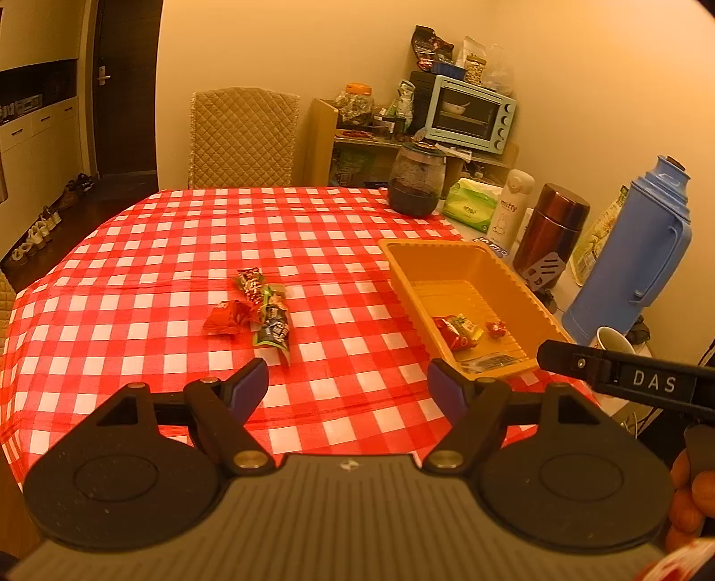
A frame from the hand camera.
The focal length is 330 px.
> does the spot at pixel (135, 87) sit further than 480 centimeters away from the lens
No
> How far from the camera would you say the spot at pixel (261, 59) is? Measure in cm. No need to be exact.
119 centimeters
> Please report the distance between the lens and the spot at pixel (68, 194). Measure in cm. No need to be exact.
195 centimeters
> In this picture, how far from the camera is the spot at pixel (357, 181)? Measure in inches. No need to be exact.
64 inches
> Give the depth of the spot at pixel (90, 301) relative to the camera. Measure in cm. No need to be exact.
38 centimeters
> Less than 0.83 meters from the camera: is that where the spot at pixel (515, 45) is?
No
